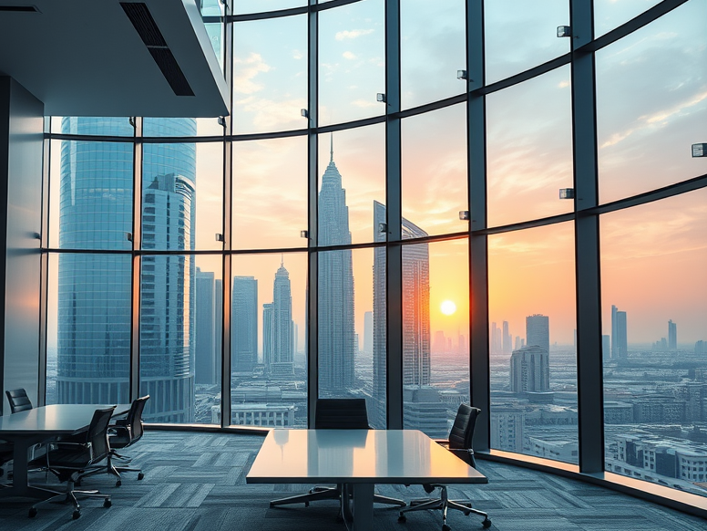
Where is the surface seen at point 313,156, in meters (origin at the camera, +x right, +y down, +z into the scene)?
(-0.54, -1.48, 10.19)

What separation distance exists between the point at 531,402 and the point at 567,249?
1.67 metres

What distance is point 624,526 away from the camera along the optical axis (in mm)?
5677

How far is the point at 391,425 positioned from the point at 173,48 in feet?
16.7

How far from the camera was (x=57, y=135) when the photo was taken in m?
10.7

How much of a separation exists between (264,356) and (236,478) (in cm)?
316

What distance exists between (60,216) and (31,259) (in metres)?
2.59

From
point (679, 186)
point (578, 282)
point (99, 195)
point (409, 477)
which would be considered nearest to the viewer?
point (409, 477)

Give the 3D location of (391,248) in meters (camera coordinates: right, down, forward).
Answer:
(0.47, -0.21, 9.43)

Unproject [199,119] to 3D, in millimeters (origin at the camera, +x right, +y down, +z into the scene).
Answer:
(-2235, -2103, 10778)

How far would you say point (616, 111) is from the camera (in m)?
6.93

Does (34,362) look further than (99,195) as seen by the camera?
No

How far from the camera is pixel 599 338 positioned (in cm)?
718

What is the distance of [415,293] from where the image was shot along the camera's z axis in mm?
9277

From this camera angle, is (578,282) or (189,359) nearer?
(578,282)

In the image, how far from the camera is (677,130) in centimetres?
626

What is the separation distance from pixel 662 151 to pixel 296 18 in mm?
5775

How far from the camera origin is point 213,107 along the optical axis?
29.7 ft

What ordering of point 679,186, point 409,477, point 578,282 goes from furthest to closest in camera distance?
point 578,282 → point 679,186 → point 409,477

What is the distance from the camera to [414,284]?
9297 mm

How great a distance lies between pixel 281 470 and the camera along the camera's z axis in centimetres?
453

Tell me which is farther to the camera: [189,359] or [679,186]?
[189,359]

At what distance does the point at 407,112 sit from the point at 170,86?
2.87m
